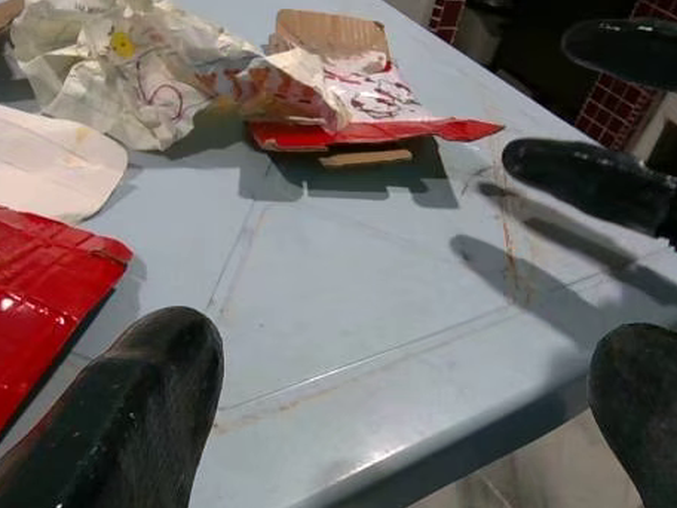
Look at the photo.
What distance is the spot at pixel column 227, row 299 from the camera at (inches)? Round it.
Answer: 8
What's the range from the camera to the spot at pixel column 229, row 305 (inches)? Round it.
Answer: 8
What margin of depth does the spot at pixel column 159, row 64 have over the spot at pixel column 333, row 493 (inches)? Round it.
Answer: 4
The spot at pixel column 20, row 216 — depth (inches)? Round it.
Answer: 8
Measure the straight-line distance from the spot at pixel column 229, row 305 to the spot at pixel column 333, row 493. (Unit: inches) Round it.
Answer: 3
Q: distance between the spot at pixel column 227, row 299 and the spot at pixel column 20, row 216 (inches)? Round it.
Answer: 3
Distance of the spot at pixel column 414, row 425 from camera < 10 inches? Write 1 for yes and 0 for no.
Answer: 1
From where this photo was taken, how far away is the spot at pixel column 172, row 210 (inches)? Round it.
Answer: 9
